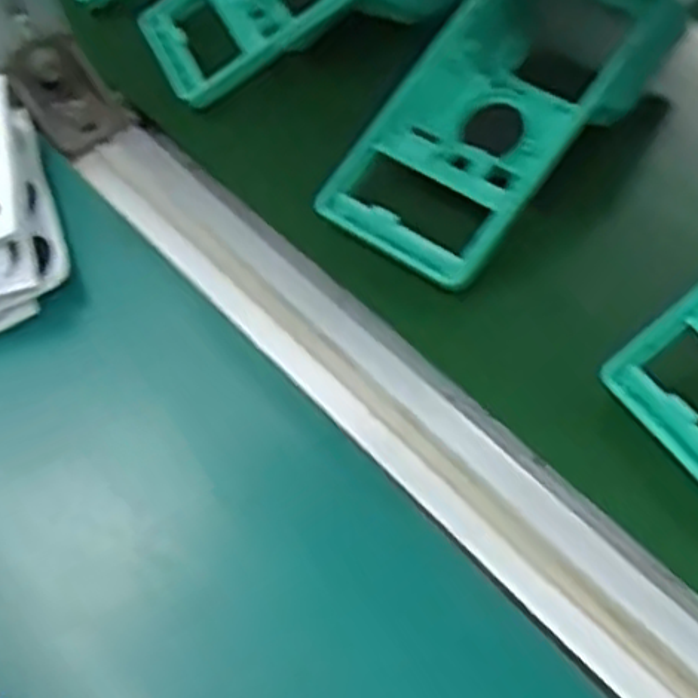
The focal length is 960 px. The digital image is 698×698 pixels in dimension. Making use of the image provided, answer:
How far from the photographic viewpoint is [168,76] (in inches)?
20.07

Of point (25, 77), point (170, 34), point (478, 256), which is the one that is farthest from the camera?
point (170, 34)

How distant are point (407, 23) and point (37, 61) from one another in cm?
18.4

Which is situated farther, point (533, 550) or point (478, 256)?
point (478, 256)

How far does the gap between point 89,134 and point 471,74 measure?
0.601 feet

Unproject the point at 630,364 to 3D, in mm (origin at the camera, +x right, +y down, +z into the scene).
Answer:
(105, 6, 351)

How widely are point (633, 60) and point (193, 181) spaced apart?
7.85 inches

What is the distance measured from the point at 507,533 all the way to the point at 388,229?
0.147 m

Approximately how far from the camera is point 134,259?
0.400 meters

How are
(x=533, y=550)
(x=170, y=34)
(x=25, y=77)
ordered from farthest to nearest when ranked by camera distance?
(x=170, y=34)
(x=25, y=77)
(x=533, y=550)

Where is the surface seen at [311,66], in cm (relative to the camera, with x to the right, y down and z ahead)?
(-1.9, -14.6, 49.9)

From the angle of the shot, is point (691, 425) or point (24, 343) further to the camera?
point (24, 343)

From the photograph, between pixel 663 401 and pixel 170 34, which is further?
pixel 170 34

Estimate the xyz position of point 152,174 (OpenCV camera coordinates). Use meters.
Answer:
(-0.089, -0.080, 0.447)

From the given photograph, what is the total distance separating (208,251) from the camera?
0.421 metres

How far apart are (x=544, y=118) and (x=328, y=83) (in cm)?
14.1

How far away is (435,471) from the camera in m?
0.349

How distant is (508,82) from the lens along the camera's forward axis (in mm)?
449

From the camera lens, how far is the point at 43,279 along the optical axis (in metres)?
0.400

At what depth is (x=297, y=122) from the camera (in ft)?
1.716

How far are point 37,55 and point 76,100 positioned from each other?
3.9cm

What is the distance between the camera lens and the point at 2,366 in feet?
1.313

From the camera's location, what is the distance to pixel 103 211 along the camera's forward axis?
399mm
